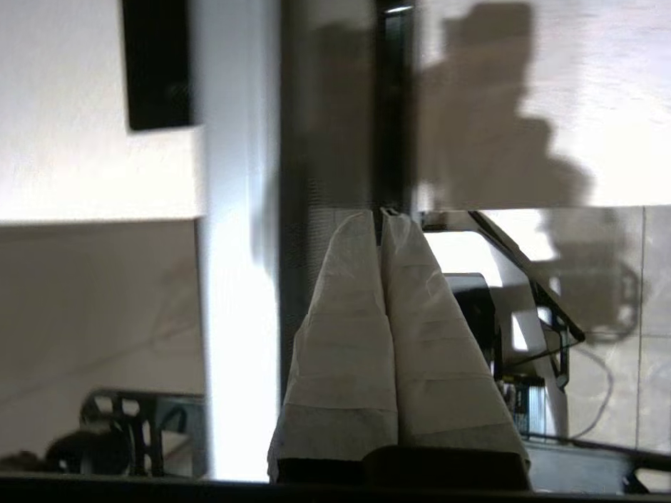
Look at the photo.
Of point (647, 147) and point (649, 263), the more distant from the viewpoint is point (649, 263).
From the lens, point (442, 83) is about 0.399 m away.
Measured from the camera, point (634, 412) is 1.106 m away.
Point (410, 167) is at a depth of 0.411 m.
